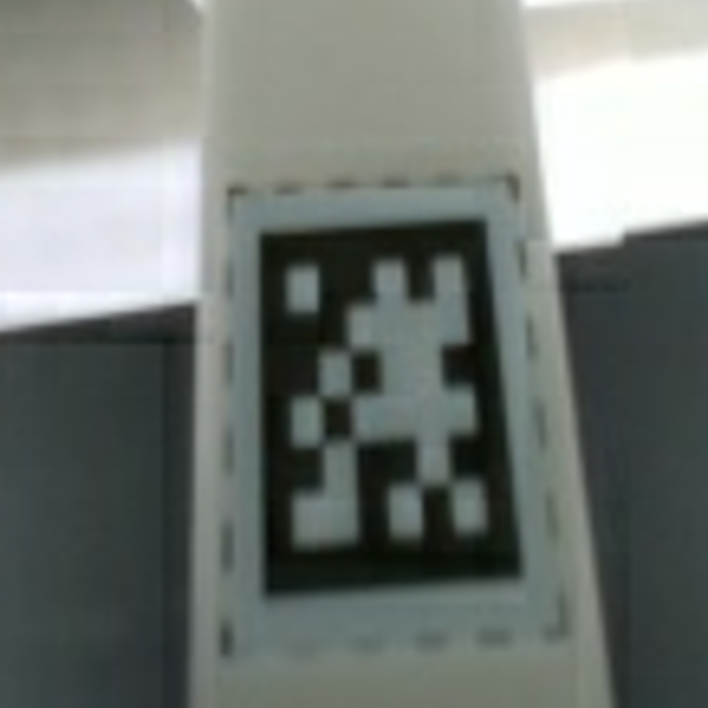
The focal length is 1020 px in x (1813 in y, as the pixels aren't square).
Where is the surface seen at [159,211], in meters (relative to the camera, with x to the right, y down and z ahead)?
(-0.031, -0.013, 0.164)

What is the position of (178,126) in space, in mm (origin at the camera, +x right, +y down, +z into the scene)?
(-27, -20, 157)

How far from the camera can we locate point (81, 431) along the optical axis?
0.774 feet

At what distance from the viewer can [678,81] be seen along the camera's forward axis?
0.16 meters

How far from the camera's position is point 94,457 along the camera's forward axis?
240 millimetres

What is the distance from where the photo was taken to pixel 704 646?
0.907 ft

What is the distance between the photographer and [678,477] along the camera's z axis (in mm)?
246

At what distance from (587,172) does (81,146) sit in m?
0.08

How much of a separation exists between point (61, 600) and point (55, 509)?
0.071 ft

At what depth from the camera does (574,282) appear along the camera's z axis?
0.713 feet

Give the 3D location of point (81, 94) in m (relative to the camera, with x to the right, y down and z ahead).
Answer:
(-0.043, -0.023, 0.162)

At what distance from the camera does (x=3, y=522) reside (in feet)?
0.82

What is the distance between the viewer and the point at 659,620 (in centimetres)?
27.1

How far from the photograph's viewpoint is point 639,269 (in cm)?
21.6

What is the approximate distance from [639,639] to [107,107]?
17.4cm
